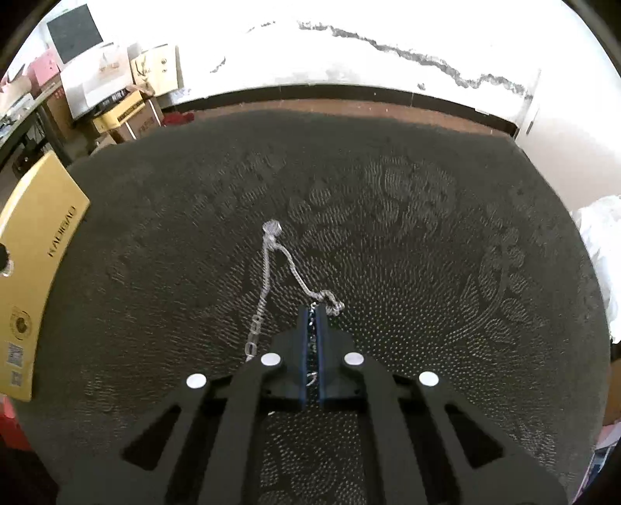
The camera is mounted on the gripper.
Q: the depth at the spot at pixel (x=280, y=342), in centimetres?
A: Approx. 9.0 centimetres.
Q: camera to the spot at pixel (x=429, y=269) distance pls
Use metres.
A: Approx. 0.150 metres.
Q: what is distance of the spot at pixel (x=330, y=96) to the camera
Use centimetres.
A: Approx. 119.6 centimetres.
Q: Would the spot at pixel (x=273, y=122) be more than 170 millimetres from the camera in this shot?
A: Yes.
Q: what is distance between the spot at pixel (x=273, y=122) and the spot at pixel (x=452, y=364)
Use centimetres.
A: Approx. 30.2 centimetres.
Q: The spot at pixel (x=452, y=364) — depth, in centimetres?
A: Approx. 11.6 centimetres.
